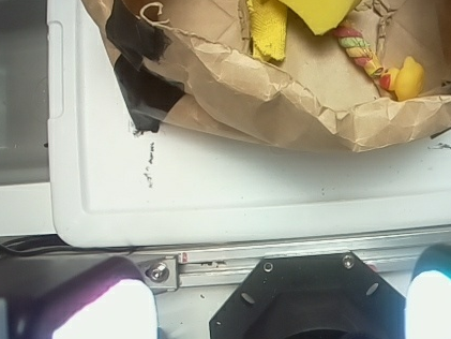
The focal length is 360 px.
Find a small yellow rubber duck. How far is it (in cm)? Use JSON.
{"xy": [409, 78], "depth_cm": 26.3}
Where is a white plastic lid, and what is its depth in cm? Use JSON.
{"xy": [266, 192], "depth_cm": 28.7}
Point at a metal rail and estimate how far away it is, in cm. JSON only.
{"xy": [372, 250], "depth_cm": 28.5}
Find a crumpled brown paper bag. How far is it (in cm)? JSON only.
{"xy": [266, 100], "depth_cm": 17.4}
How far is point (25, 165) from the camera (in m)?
0.31
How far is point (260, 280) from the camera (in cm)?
26.5
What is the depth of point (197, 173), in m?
0.29
